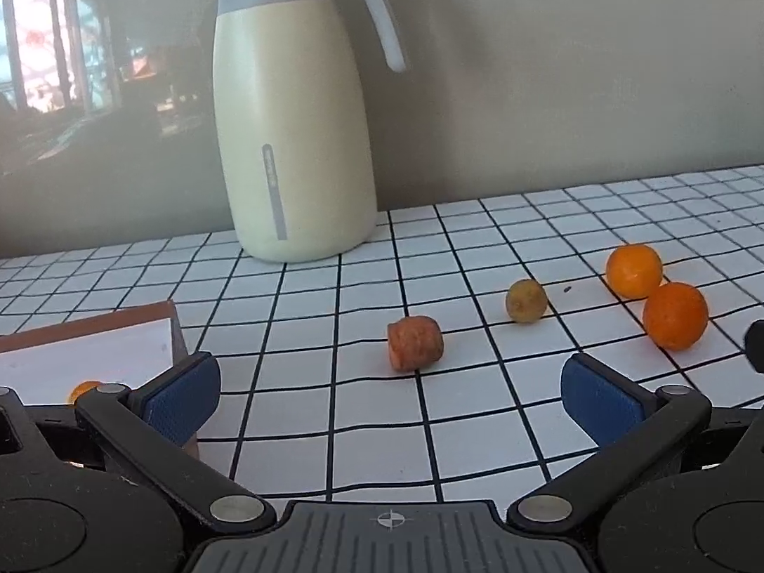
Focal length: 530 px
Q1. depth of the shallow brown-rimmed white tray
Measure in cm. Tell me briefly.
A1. The camera is 26.5 centimetres from the shallow brown-rimmed white tray.

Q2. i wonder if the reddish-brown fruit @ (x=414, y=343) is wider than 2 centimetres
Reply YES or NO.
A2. YES

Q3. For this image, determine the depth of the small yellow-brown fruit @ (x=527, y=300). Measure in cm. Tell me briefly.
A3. Around 30.7 centimetres.

